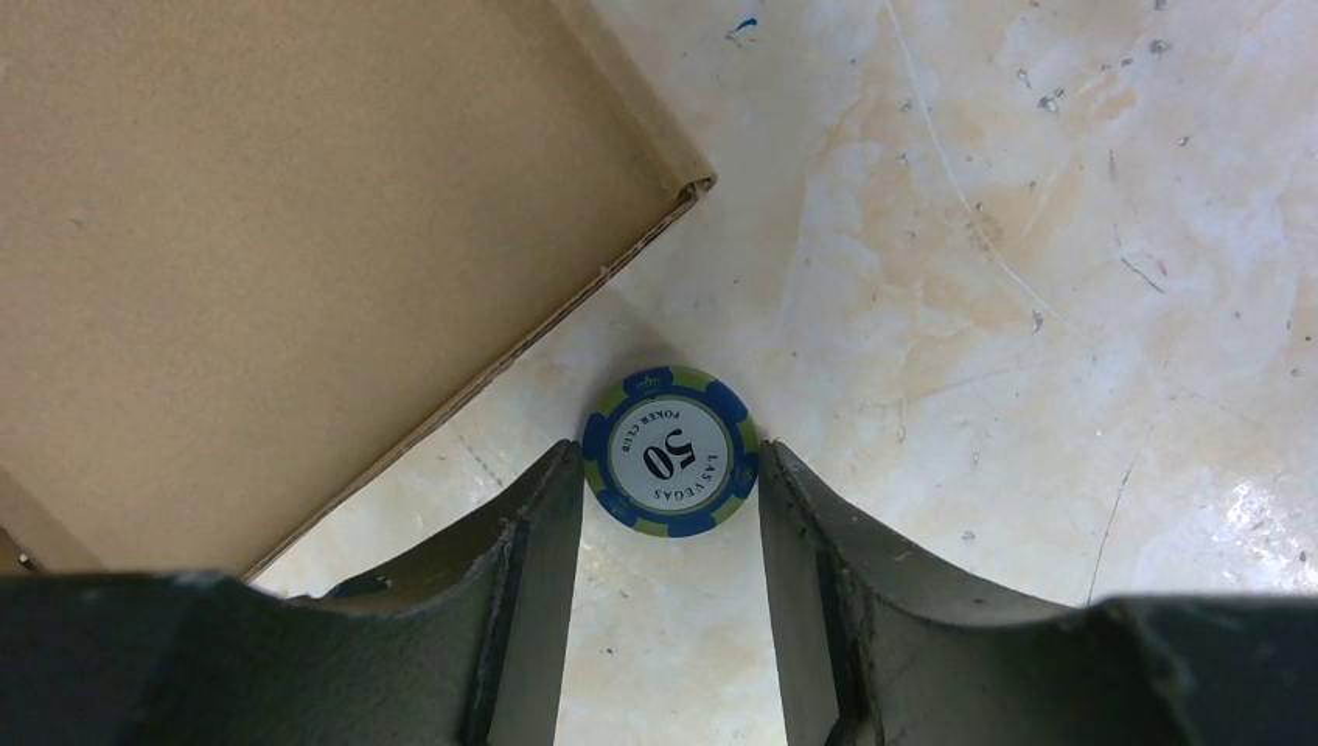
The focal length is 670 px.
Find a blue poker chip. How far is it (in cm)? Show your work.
Pixel: (670, 442)
Opposite edges: (670, 367), (670, 536)
Apparent size = 536 − 367 = 169 px
True size ≈ 3.8 cm
Distance = focal length × true size / apparent size = 670 × 3.8 / 169 = 15.1 cm
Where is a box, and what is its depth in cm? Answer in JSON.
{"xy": [331, 187], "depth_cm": 14.4}
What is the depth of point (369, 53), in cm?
13.7
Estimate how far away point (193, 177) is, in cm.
14.6
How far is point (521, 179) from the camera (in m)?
0.140
